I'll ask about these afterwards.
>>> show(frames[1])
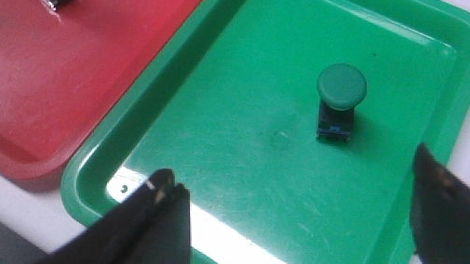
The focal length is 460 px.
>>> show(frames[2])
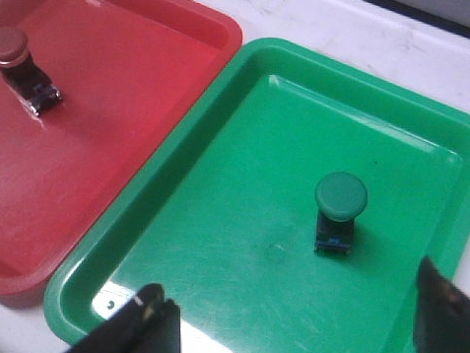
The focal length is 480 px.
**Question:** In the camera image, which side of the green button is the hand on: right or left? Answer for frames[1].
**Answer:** left

